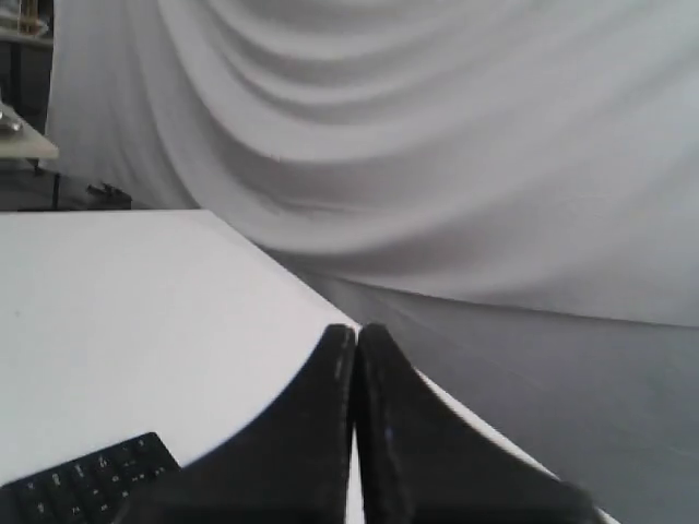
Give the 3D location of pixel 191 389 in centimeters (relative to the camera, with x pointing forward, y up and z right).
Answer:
(63.5, -17.4, -18.4)

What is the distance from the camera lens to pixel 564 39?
1012mm

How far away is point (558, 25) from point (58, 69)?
6.543 feet

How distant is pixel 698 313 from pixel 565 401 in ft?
1.037

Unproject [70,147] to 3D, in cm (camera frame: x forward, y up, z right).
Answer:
(226.7, 38.8, -116.1)

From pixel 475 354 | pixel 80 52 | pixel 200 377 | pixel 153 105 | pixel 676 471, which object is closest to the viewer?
pixel 200 377

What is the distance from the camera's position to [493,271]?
45.91 inches

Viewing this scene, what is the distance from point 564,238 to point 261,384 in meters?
0.682

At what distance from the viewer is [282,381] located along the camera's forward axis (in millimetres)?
695

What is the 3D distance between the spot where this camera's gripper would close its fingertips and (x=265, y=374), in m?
0.604

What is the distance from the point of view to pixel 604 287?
1.033 m

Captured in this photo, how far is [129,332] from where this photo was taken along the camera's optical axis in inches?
27.72

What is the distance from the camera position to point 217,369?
682mm

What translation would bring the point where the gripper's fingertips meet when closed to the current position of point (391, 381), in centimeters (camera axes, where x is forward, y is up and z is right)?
(-3.1, 1.1, 0.5)

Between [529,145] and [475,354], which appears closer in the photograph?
[529,145]

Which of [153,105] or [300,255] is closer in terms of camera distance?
[300,255]

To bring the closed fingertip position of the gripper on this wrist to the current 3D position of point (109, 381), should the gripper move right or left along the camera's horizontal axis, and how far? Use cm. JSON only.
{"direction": "left", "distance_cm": 27.0}

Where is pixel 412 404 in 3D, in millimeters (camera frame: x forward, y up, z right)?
(81, -25, 10)

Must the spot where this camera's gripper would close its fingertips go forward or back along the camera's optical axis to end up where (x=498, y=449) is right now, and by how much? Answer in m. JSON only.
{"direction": "back", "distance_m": 0.053}

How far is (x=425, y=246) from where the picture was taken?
1.258m

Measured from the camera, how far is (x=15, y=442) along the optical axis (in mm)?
503

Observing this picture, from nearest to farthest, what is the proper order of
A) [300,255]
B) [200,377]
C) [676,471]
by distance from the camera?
[200,377] < [676,471] < [300,255]

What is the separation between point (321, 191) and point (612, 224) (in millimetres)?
709

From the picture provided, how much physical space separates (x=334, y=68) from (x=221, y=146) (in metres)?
0.485

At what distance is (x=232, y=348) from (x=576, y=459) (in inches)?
31.61

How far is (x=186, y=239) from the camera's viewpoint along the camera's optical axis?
103.7 cm

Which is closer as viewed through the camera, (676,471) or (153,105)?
(676,471)
